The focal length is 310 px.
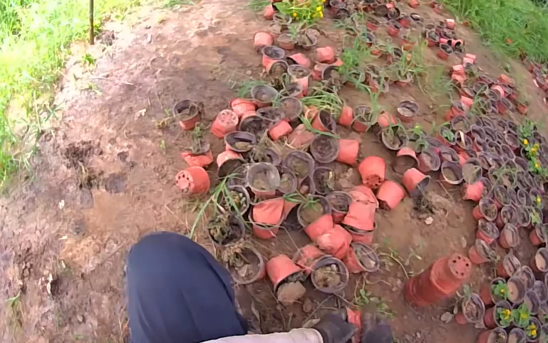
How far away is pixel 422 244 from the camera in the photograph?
3.095ft

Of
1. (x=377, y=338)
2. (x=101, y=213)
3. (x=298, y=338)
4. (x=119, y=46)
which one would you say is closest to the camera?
(x=298, y=338)

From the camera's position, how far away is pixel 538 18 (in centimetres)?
200.5

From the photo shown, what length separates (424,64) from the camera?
60.10 inches

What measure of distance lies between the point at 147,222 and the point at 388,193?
2.540ft

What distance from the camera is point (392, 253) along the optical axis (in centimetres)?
89.1

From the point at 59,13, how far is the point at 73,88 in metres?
0.677

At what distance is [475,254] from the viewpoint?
91.4cm

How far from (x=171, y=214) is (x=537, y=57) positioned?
3.413m

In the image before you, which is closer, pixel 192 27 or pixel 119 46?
pixel 119 46

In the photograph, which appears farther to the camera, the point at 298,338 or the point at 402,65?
the point at 402,65

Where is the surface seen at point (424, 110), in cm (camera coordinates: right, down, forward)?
(73.2, -28.8, 136.9)

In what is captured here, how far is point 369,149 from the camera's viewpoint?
3.711 feet

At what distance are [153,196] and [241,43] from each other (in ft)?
2.992

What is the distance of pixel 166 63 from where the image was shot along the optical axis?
4.205ft

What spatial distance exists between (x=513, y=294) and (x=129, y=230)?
132.9 cm

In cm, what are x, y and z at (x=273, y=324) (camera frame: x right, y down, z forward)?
(-0.6, 41.2, 76.7)

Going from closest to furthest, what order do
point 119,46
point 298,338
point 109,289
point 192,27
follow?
point 298,338
point 109,289
point 119,46
point 192,27

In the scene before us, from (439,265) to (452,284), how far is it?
0.217ft

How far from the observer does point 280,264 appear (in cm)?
79.4

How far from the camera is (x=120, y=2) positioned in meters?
1.555

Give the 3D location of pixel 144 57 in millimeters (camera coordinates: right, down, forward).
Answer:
(-617, -523, 1299)

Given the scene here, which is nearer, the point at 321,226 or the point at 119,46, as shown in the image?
the point at 321,226
